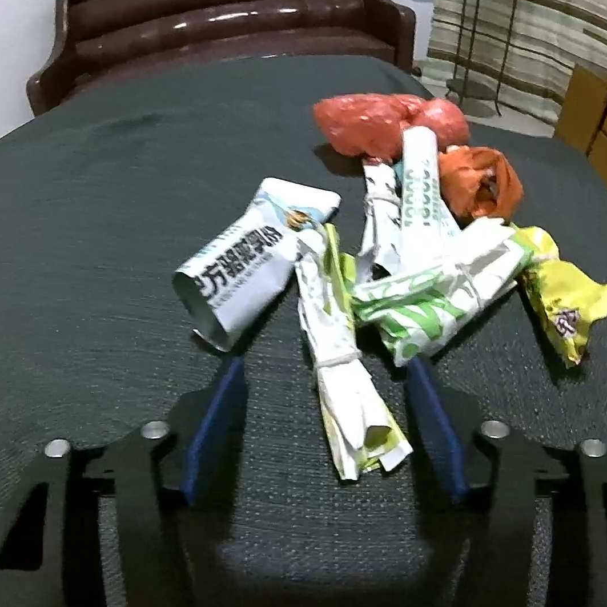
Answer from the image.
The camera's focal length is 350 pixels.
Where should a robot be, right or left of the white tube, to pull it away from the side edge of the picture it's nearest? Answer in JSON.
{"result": "left"}
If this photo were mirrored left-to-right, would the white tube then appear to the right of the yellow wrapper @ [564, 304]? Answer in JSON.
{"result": "yes"}
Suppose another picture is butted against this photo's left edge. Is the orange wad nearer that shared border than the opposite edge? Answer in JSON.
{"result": "no"}
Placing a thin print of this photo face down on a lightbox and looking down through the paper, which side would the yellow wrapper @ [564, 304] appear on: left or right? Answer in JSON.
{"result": "left"}
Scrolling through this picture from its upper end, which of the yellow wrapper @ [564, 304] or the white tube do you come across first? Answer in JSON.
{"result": "the white tube"}
